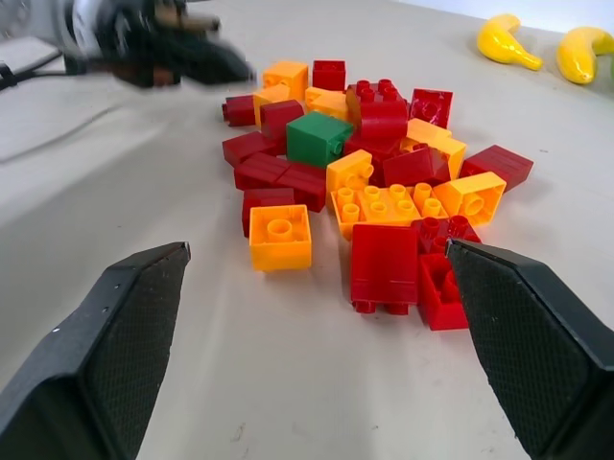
farther-by the spot at (x=507, y=40) vs the spot at (x=537, y=217) = 20.5 centimeters
viewer distance to the spot at (x=260, y=195) = 22.9 centimeters
farthest of the spot at (x=512, y=157) and the spot at (x=103, y=303) = the spot at (x=512, y=157)
foreground pick, the spot at (x=431, y=313) vs the spot at (x=126, y=175) = the spot at (x=431, y=313)
d(the spot at (x=126, y=175), the spot at (x=431, y=313)) = 22.7 centimeters
